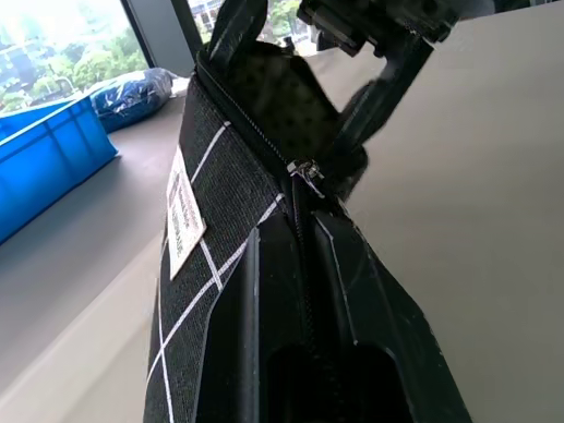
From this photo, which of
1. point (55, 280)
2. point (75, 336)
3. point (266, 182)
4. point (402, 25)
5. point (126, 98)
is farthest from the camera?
point (126, 98)

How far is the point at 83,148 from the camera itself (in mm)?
496

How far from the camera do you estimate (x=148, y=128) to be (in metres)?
0.615

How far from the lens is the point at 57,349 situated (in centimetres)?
24.7

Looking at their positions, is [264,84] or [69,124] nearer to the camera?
[264,84]

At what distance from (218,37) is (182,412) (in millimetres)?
121

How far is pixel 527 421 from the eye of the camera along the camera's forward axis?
0.142 m

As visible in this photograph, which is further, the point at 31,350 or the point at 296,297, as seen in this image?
the point at 31,350

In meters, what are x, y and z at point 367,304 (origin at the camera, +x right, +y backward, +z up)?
(0.013, -0.066, -0.014)

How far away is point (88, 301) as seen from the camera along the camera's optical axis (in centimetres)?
27.9

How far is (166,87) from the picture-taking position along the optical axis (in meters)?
0.679

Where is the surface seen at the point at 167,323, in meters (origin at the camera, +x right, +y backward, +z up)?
(-0.038, -0.143, -0.037)

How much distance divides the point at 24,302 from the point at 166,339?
22.3 cm

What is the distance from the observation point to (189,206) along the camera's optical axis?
14.6 cm

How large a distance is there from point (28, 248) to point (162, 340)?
310mm

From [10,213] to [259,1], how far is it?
0.391m

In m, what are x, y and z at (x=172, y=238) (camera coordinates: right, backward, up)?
(-0.040, -0.156, -0.010)

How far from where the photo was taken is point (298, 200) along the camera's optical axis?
98 millimetres

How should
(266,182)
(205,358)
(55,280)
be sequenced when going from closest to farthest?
(205,358), (266,182), (55,280)

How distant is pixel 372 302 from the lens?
66mm

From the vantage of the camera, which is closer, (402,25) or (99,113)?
(402,25)

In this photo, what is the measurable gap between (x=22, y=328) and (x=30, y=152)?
0.771 feet

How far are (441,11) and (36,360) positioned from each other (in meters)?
0.268
